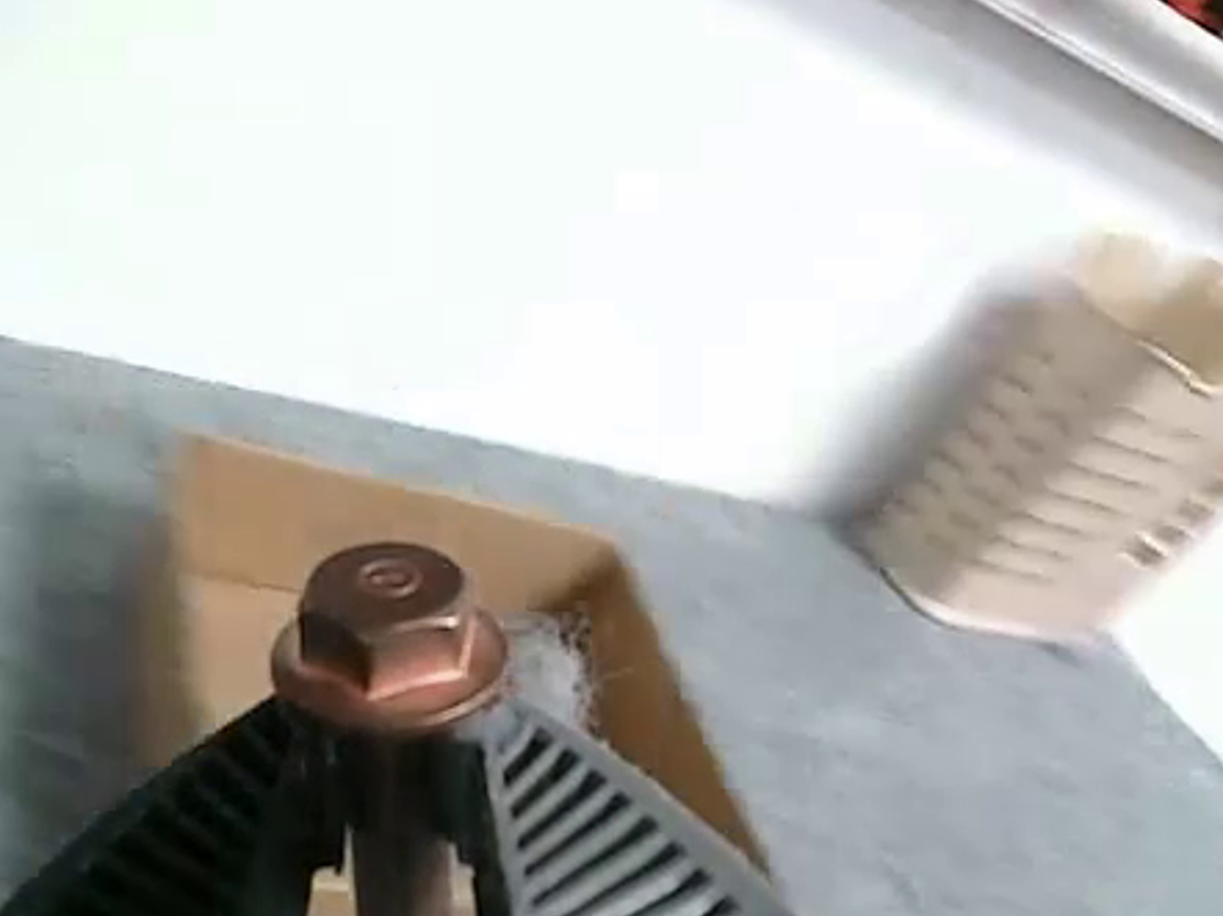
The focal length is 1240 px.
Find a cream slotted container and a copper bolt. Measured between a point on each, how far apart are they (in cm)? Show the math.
Cream slotted container: at (1088, 452), depth ~ 54.3 cm
Copper bolt: at (391, 651), depth ~ 10.2 cm
Offset across the image ~ 28.9 cm
Depth offset = 54.3 - 10.2 = 44.1 cm
Distance = sqrt(offset across the image**2 + depth offset**2) = sqrt(28.9**2 + 44.1**2) = 52.7 cm
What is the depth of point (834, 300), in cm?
54.6
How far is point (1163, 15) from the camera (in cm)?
45.8
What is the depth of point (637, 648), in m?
0.395
